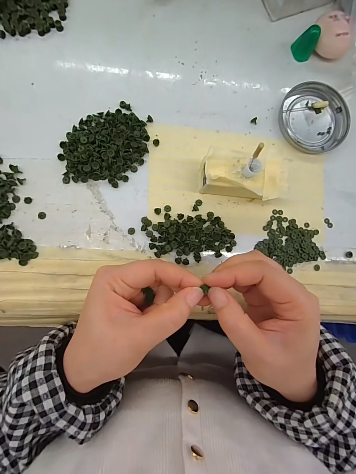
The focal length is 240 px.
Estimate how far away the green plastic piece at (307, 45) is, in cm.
26.5
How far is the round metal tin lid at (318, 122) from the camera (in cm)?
26.7
